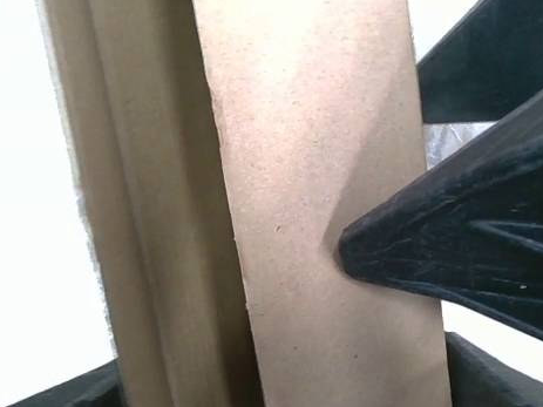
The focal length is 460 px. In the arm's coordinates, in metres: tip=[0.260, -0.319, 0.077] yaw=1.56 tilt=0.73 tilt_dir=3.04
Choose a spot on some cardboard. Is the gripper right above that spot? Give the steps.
Cardboard: at (310, 67)
Going straight down, the gripper lands at: (311, 339)
Error right in the picture ≈ -0.002 m
Error up in the picture ≈ 0.074 m
Picture right, in the arm's axes = (cos(yaw), sin(yaw)) = (cos(1.56), sin(1.56)) = (0.011, 1.000)
Picture up, in the arm's axes = (-sin(yaw), cos(yaw)) = (-1.000, 0.011)
Move = error right · picture right + error up · picture up = -0.002 · (0.011, 1.000) + 0.074 · (-1.000, 0.011) = (-0.074, -0.001) m
Goal = tip + move = (0.260, -0.319) + (-0.074, -0.001) = (0.186, -0.320) m
Distance to move = √((-0.074)² + (-0.001)²) = 0.074 m
Lined up (within 0.02 m)? 0.074 ≥ 0.02, so no
